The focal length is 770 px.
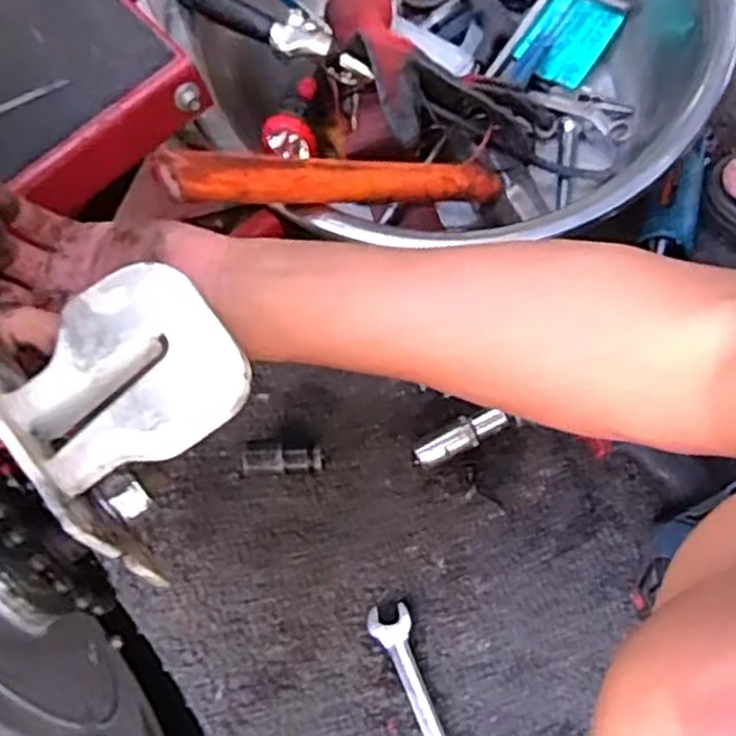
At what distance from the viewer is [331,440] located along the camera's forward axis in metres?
0.64

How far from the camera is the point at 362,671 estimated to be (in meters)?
0.57

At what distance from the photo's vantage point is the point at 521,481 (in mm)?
609

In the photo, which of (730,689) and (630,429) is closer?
(730,689)

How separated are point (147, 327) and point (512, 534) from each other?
1.147ft

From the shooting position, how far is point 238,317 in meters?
0.37

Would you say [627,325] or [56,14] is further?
[56,14]

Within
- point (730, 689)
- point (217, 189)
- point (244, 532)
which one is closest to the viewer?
point (730, 689)

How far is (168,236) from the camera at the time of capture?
40.0cm

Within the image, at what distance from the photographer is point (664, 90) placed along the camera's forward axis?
688mm

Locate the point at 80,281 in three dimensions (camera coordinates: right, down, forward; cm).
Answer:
(-14.0, -3.9, 42.0)

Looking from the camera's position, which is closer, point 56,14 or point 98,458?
point 98,458

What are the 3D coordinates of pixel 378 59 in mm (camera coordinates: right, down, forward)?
(13, -230, 640)

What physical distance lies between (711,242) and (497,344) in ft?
1.38

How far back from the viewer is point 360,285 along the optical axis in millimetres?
369

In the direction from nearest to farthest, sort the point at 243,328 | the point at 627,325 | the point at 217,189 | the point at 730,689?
the point at 730,689, the point at 627,325, the point at 243,328, the point at 217,189

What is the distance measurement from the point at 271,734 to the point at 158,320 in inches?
14.22

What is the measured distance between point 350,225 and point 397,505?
0.22 meters

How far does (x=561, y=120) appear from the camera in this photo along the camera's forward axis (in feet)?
2.29

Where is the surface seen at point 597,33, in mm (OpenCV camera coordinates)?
(210, -294, 719)

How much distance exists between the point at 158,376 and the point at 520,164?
0.42 metres

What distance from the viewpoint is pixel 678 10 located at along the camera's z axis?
0.69 metres

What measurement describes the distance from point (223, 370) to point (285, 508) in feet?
1.03
